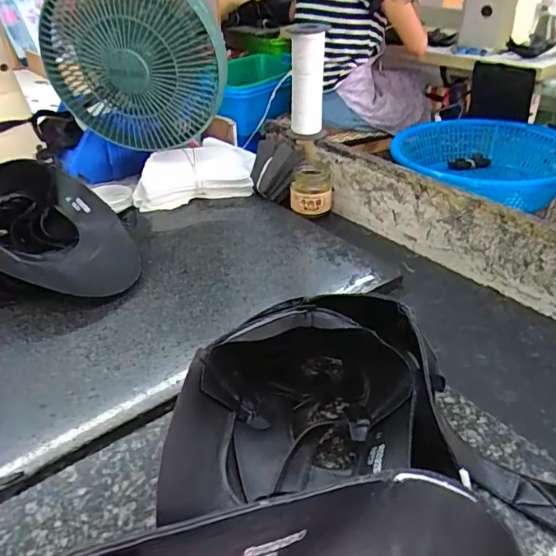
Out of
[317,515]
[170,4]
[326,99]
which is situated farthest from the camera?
[326,99]

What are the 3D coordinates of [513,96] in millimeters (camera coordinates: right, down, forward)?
(836, -643, 1690)

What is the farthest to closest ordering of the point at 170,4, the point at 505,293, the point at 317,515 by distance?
1. the point at 170,4
2. the point at 505,293
3. the point at 317,515

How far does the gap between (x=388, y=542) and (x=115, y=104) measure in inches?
27.78

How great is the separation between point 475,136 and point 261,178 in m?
1.241

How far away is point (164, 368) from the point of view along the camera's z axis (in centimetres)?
44.0

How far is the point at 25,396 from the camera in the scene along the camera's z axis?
1.349 feet

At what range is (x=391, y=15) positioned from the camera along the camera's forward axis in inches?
67.48

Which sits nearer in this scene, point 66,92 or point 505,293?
point 505,293

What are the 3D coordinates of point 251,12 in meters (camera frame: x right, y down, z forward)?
(-0.127, -1.264, 2.270)

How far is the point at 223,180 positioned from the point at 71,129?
1.070 feet

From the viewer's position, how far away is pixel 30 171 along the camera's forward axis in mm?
594

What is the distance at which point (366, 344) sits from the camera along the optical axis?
0.337 m

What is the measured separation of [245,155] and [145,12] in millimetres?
268

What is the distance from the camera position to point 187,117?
70.5 centimetres

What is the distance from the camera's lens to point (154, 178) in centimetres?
72.7

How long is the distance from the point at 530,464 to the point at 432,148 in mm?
1451

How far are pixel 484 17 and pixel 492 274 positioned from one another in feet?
5.049

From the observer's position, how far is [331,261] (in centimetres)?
58.2

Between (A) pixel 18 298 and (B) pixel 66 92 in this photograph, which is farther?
(B) pixel 66 92

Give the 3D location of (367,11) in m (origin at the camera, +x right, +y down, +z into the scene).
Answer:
(0.287, -0.856, 1.532)

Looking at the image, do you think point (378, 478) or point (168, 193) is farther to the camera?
point (168, 193)

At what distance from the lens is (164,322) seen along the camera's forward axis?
497mm
